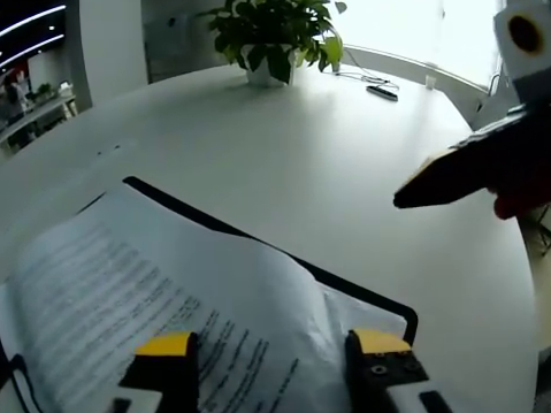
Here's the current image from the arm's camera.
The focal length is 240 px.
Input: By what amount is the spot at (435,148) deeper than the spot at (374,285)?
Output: Approximately 202 millimeters
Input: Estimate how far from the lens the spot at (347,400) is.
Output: Approximately 84 millimeters
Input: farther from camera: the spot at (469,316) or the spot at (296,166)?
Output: The spot at (296,166)
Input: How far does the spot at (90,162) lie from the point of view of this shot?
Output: Approximately 298 millimeters
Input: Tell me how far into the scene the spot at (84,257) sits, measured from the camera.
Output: Approximately 152 millimeters
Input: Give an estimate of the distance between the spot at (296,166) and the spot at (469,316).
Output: Approximately 232 millimeters
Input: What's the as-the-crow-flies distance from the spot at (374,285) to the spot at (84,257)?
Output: Approximately 229 millimeters
